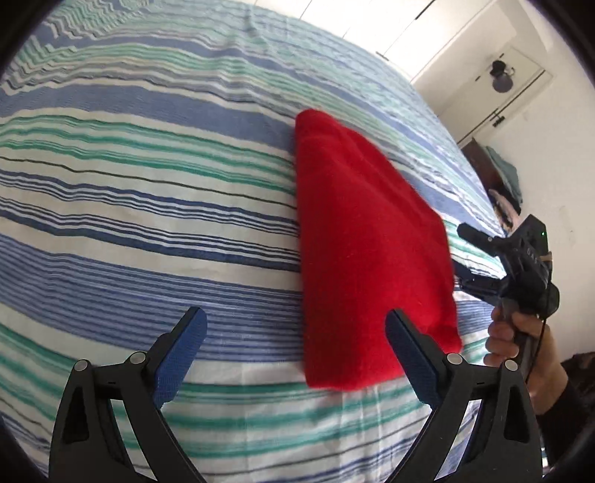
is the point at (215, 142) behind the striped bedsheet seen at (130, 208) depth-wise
yes

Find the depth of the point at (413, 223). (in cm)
I'd estimate 23.5 cm.

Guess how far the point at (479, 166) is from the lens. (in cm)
Around 133.5 cm.

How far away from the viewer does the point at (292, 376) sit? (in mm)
It's about 137 mm away.

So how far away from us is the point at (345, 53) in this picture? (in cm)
Depth: 63.8 cm.

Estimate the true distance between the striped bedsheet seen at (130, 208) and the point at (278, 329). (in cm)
Looks like 13.9 cm.

